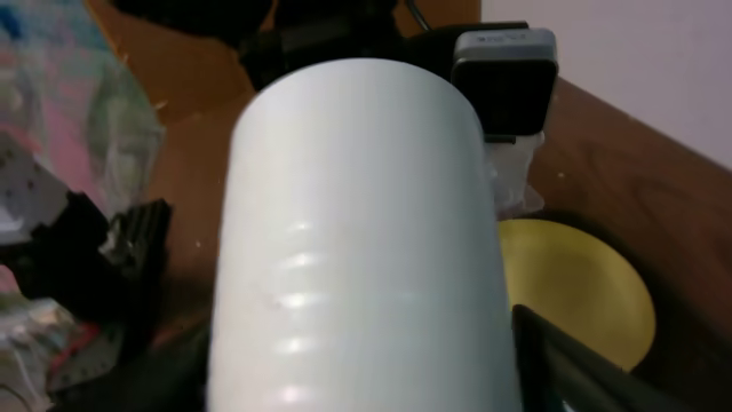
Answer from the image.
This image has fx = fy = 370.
- pixel (661, 201) camera range: 17 inches
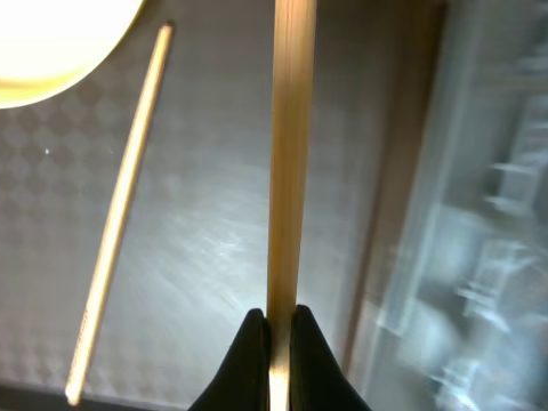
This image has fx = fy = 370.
- pixel (37, 357) camera range: 10 inches
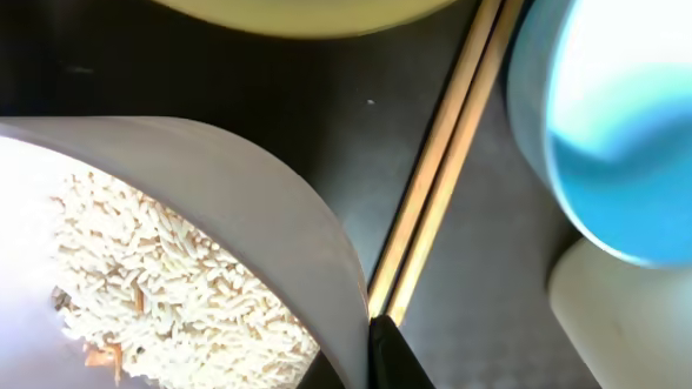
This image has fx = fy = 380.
- pixel (640, 129) camera range: 6 inches
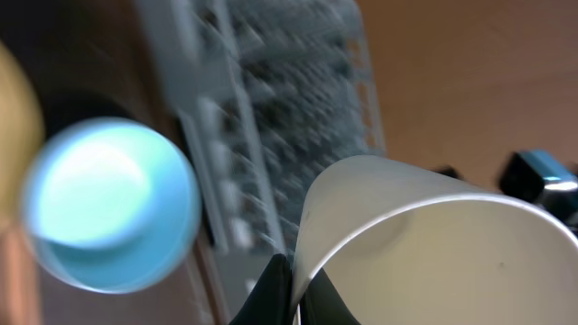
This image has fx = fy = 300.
- pixel (201, 14) camera range: 10 inches
